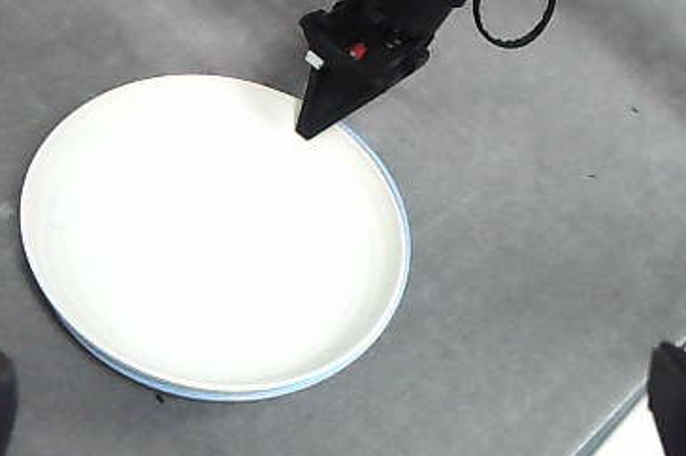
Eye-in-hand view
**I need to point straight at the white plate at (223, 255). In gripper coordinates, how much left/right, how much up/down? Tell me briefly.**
You'd move 0.063m to the left and 0.138m down.

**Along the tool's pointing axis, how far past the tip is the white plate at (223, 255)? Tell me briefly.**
0.315m forward.

